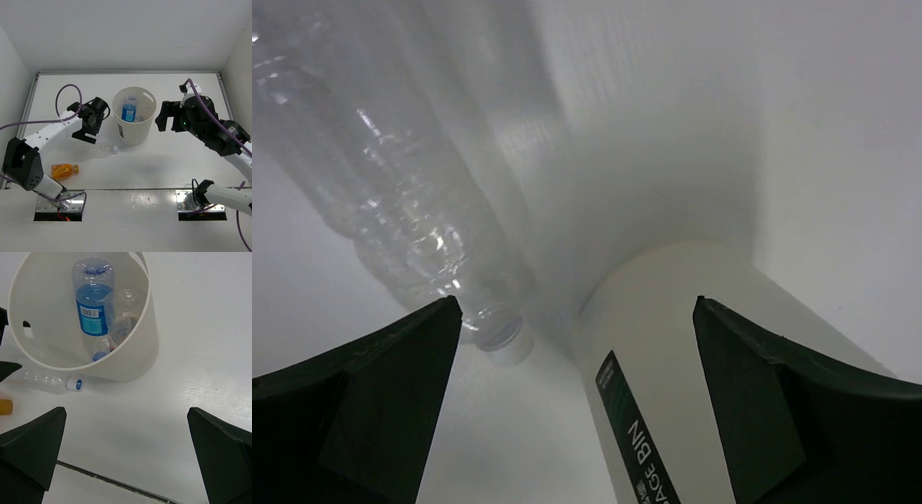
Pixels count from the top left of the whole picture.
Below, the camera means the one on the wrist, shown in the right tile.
Does the green label at [628, 452] fall at a range of less than 0.3 m from the camera? Return a boolean.
true
Does the spot at [297, 330] fall at a range of less than 0.5 m from the camera? Return a boolean.
true
Does the white table at [515, 446] fall at a range of less than 0.8 m from the camera? Return a boolean.
true
